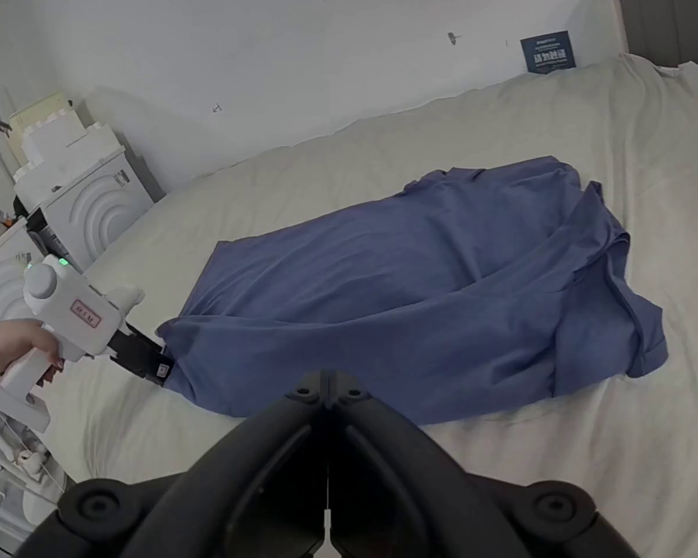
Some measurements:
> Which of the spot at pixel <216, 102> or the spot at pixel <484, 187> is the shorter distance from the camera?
the spot at pixel <484, 187>
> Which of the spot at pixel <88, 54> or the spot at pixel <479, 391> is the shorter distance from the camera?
the spot at pixel <479, 391>
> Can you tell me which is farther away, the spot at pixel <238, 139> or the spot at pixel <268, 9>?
the spot at pixel <238, 139>
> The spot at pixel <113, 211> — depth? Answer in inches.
50.3 inches
